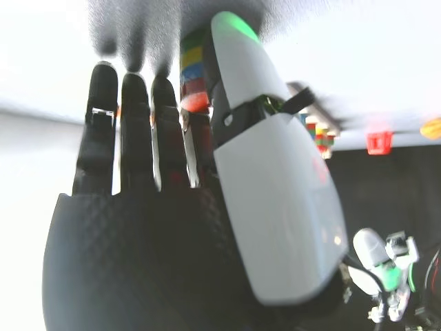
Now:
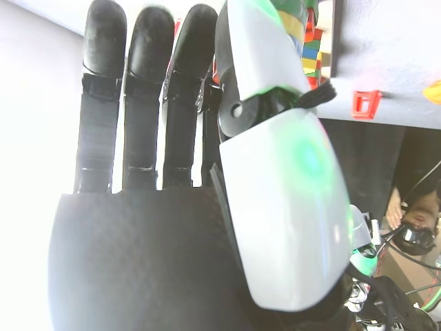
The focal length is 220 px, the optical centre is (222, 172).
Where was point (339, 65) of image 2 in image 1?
[342, 126]
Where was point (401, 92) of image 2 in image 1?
[406, 129]
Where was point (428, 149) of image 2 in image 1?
out of view
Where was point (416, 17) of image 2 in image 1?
[376, 104]
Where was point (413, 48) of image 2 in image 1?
[389, 113]
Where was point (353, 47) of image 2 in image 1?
[346, 118]
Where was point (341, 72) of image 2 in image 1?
[346, 127]
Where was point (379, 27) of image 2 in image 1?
[356, 110]
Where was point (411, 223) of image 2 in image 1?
out of view
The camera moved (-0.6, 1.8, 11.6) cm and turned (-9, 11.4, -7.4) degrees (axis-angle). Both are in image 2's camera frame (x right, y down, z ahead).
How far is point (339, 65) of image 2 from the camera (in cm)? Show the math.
Match in image 1: (342, 126)
Lens distortion: small
With the camera's turn undone = (342, 126) rotated by (9, -11.4, 7.4) degrees = (300, 107)
Parallax in y = 107 - 65 = 42 px
Pixels from centre = 107 - 172 = -65 px
Depth = (focal length * move down - pixels from centre * move ahead) / parallax = (220 * 1.8 - (-65) * 11.6) / 42 = (396 - (-754)) / 42 = 1150 / 42 = 27.4 cm
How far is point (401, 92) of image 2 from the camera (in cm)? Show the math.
Match in image 1: (406, 129)
Lens distortion: too large to triangulate
Estimated depth ≈ 33.4 cm
